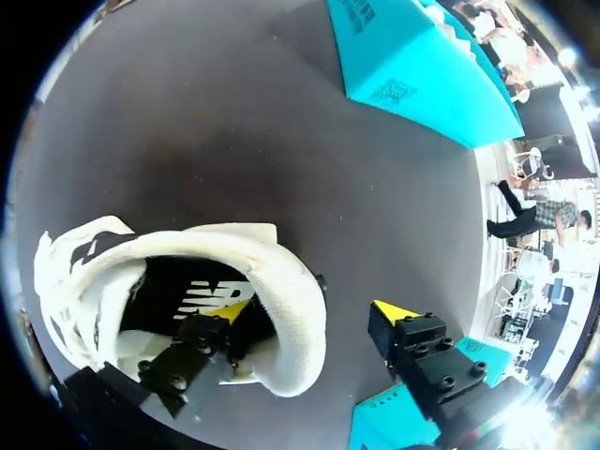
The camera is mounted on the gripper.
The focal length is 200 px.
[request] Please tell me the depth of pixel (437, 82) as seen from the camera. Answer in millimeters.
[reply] approx. 129 millimetres
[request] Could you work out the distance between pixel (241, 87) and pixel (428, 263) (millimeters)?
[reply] approx. 307 millimetres
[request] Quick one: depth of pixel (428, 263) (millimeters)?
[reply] approx. 232 millimetres
